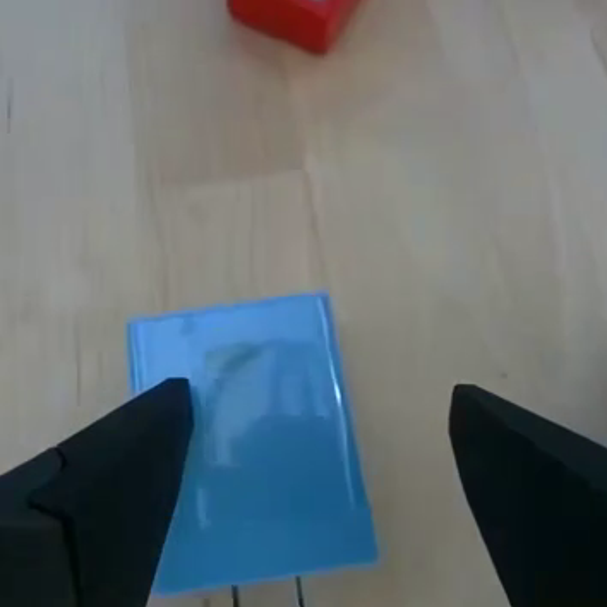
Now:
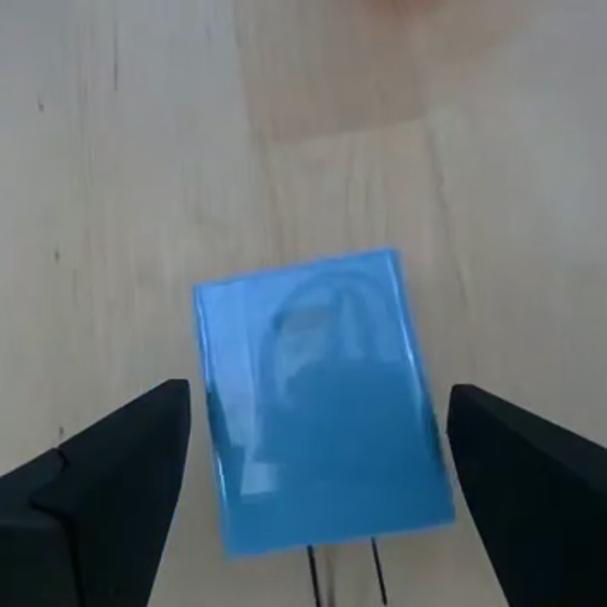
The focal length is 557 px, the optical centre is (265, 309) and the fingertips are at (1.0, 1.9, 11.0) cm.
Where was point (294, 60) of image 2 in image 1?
[181, 110]
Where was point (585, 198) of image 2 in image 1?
[445, 243]
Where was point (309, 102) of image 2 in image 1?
[195, 149]
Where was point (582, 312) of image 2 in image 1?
[443, 348]
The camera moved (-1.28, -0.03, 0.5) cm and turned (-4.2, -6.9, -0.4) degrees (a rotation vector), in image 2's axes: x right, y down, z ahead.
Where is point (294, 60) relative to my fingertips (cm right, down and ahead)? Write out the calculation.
Same point in image 1: (181, 110)
Lens distortion: small
With the camera's turn undone = (181, 110) rotated by (4.2, 6.9, 0.4) degrees = (249, 65)
Disparity in x = 249 - 294 = -45 px
Pixels from centre = 249 - 265 = -16 px
Depth = (focal length * move right - pixels from centre * move ahead) / disparity = (557 * (-1.28) - (-16) * 0.5) / (-45) = (-712.96 - (-8)) / (-45) = -704.96 / (-45) = 15.7 cm
Right of the camera = (x - centre x) * depth / focal length = (294 - 265) * 15.7 / 557 = 0.8 cm
Down from the camera = (y - centre y) * depth / focal length = (60 - 309) * 15.7 / 557 = -7.0 cm
From the fingertips = (right, down, depth) - fingertips = (0.8, -7.0, 15.7) - (1.0, 1.9, 11.0) = (-0.2, -8.9, 4.7) cm
Between the fingers? no
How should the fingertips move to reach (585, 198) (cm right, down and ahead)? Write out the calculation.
Same point in image 1: (445, 243)
Lens distortion: small
With the camera's turn undone = (445, 243) rotated by (4.2, 6.9, 0.4) degrees = (526, 198)
Disparity in x = 526 - 585 = -59 px
Pixels from centre = 526 - 265 = 261 px
Depth = (focal length * move right - pixels from centre * move ahead) / disparity = (557 * (-1.28) - 261 * 0.5) / (-59) = (-712.96 - 130.5) / (-59) = -843.46 / (-59) = 14.3 cm
Right of the camera = (x - centre x) * depth / focal length = (585 - 265) * 14.3 / 557 = 8.2 cm
Down from the camera = (y - centre y) * depth / focal length = (198 - 309) * 14.3 / 557 = -2.8 cm
From the fingertips = (right, down, depth) - fingertips = (8.2, -2.8, 14.3) - (1.0, 1.9, 11.0) = (7.2, -4.7, 3.3) cm
Between the fingers? no
